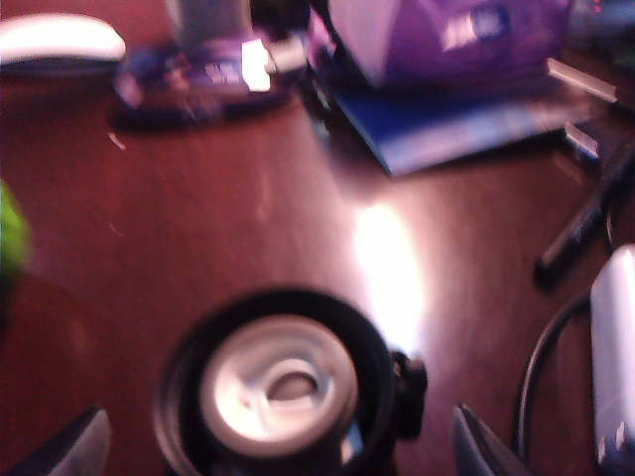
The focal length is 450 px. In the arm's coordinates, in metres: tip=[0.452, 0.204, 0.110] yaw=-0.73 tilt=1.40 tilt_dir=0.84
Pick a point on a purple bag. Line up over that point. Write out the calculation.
Purple bag: pixel (402, 44)
Spot straight below the gripper: (282, 446)
Offset right in the image ≈ 0.050 m
Offset up in the image ≈ 0.226 m
Image right, in the arm's axes = (cos(yaw), sin(yaw)) = (cos(-0.73), sin(-0.73)) = (0.745, -0.667)
Image up, in the arm's axes = (-sin(yaw), cos(yaw)) = (0.667, 0.745)
Move = offset right * image right + offset up * image up = 0.050 * (0.745, -0.667) + 0.226 * (0.667, 0.745) = (0.188, 0.135) m
New position = tip + move = (0.452, 0.204) + (0.188, 0.135) = (0.640, 0.339) m
Length of the move = sqrt(0.188^2 + 0.135^2) = 0.231 m
Lined up to begin with (within 0.02 m)? 0.231 >= 0.02, so no
